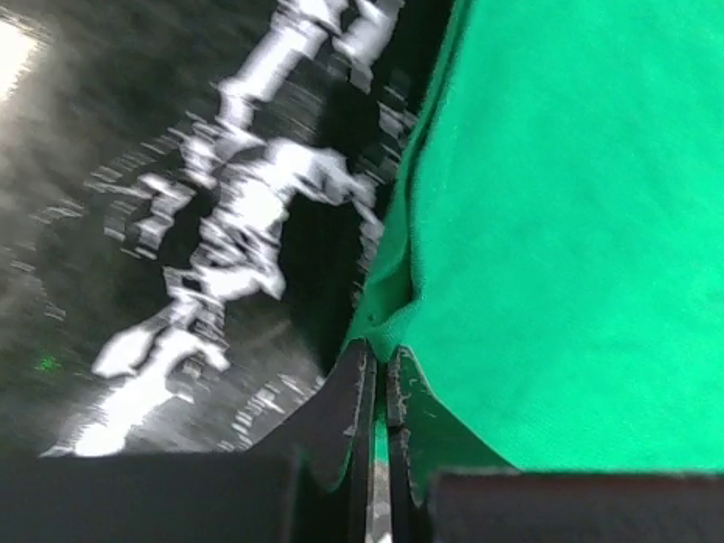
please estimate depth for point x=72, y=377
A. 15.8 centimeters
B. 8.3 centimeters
A. 15.8 centimeters
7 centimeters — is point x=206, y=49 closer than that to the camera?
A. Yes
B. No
B. No
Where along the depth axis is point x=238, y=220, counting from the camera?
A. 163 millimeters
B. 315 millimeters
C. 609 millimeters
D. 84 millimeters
A. 163 millimeters
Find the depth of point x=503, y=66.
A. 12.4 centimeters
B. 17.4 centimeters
B. 17.4 centimeters
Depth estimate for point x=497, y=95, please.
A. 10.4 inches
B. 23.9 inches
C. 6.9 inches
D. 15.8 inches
C. 6.9 inches
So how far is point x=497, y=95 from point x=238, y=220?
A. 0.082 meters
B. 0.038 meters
A. 0.082 meters
